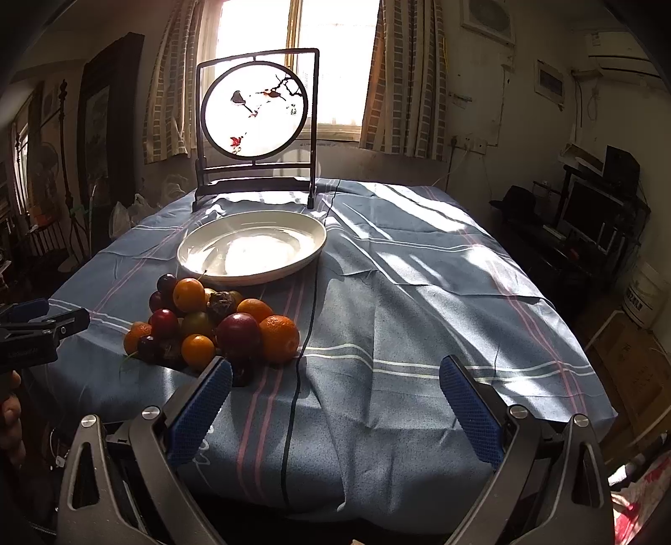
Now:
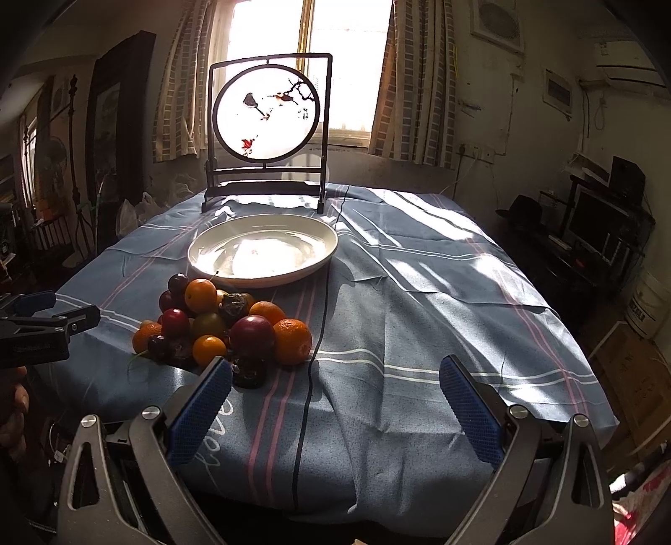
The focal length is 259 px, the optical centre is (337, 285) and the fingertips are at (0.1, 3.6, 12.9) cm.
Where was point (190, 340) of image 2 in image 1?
[179, 340]
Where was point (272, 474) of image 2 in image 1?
[261, 472]
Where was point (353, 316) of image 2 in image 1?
[342, 311]
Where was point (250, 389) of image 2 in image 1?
[238, 387]
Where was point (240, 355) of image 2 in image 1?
[227, 353]
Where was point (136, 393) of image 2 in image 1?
[128, 394]
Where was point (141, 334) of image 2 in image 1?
[131, 335]
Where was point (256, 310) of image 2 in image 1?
[243, 307]
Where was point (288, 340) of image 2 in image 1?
[275, 337]
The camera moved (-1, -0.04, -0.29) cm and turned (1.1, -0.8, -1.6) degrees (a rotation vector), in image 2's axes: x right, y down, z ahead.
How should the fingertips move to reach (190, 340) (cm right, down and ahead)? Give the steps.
Same point in image 1: (179, 340)
Lens distortion: too large to triangulate
Estimated depth ≈ 23.5 cm
Right of the camera ≈ -15.4 cm
Down from the camera ≈ 5.8 cm
From the fingertips = (right, down, depth) − fingertips = (-15.4, 5.8, 23.5) − (0.1, 3.6, 12.9) = (-15.5, 2.2, 10.6) cm
If I closed now, would that point be between the fingertips? no
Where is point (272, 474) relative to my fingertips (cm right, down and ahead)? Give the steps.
Same point in image 1: (261, 472)
Lens distortion: too large to triangulate
Estimated depth ≈ 14.6 cm
Right of the camera ≈ -4.7 cm
Down from the camera ≈ 13.7 cm
From the fingertips = (right, down, depth) − fingertips = (-4.7, 13.7, 14.6) − (0.1, 3.6, 12.9) = (-4.8, 10.1, 1.7) cm
If I closed now, would that point be between the fingertips? no
